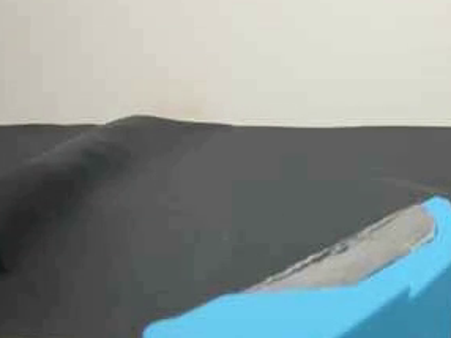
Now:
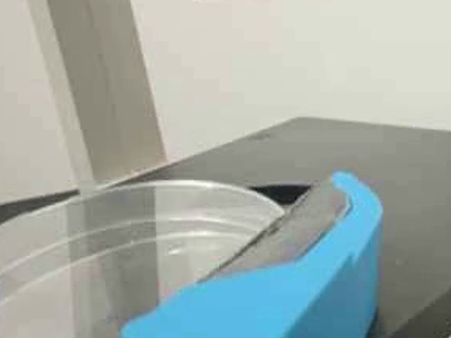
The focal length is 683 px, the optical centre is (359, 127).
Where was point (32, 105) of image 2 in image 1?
[287, 55]
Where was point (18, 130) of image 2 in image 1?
[269, 76]
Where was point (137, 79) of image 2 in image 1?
out of view
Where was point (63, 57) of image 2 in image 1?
out of view
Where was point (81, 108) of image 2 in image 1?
out of view
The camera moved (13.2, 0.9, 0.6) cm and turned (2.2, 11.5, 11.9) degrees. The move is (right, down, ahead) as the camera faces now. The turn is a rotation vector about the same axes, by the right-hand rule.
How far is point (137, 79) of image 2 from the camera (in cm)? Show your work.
Same point in image 1: out of view, so can't triangulate
Depth ~ 33.9 cm
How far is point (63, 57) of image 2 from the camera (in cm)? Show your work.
Same point in image 1: out of view, so can't triangulate
Depth ~ 31.5 cm
